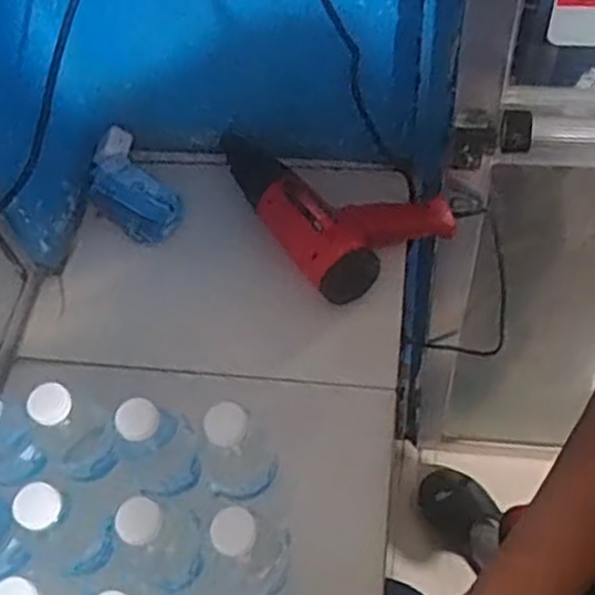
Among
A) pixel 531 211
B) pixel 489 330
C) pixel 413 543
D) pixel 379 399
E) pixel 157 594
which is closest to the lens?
pixel 157 594

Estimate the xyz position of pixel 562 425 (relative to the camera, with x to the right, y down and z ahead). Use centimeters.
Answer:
(56.3, 27.1, 161.1)

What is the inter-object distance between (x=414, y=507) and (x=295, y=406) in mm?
864

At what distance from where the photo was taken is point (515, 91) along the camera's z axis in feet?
2.608

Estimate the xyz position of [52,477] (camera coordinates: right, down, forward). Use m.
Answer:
(-0.199, 0.146, 0.629)

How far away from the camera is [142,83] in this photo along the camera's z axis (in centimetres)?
94.1

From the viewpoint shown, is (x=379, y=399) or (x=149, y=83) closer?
(x=379, y=399)

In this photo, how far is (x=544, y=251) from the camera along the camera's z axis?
2.108 metres

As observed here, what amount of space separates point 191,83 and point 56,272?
28.8cm

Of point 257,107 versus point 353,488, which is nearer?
point 353,488

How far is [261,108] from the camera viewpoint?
981 millimetres

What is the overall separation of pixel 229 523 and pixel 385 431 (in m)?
0.322

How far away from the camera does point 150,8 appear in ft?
2.769

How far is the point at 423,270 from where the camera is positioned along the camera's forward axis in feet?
3.903

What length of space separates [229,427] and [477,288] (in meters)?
0.773

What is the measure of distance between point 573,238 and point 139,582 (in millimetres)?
1792

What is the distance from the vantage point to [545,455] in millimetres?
1617

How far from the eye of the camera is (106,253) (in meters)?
0.926

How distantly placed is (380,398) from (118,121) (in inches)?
19.66

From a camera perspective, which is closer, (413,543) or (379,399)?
(379,399)

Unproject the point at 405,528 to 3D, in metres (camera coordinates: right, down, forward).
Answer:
(0.220, 0.469, 1.561)

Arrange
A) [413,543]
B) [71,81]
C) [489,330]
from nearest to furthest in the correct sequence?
[71,81] → [489,330] → [413,543]

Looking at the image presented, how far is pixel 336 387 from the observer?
2.650 ft
